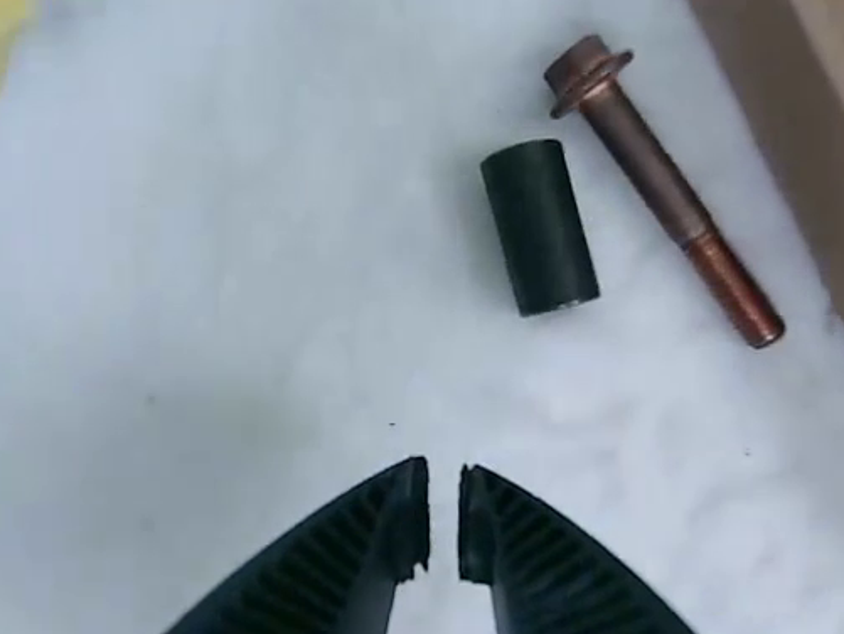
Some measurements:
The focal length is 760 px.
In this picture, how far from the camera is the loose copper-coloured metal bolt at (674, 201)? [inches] Close to 6.6 in.
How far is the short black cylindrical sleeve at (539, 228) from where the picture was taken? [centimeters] Depth: 16.0 cm.
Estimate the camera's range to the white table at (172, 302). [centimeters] 17.0 cm, roughly.
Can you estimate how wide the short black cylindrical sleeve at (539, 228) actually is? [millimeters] 18 mm
